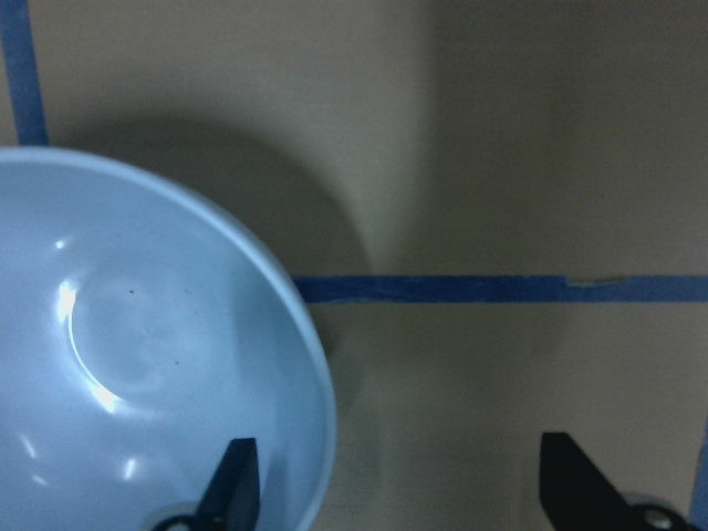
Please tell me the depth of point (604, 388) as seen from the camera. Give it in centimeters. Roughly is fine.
19
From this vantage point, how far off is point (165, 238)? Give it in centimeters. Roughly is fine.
16
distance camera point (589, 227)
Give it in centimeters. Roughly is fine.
17
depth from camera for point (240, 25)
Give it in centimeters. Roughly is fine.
16
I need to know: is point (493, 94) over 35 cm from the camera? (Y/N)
N
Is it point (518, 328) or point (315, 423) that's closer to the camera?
point (315, 423)
